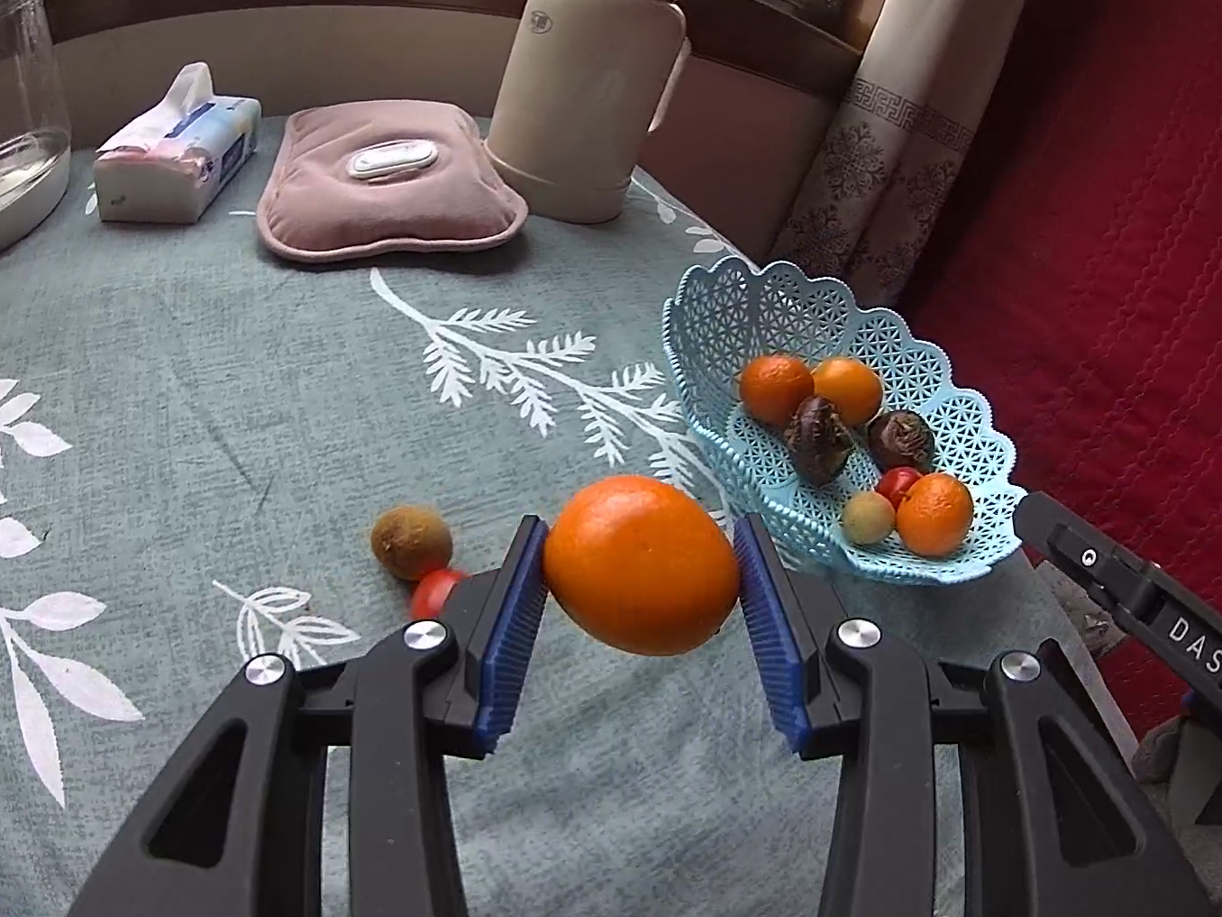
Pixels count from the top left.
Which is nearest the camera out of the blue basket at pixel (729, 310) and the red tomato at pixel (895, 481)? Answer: That would be the red tomato.
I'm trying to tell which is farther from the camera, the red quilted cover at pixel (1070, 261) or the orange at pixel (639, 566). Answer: I'd go with the red quilted cover.
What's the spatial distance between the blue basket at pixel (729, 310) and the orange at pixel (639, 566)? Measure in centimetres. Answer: About 23.6 centimetres.
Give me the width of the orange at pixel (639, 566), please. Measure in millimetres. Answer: About 39 millimetres.
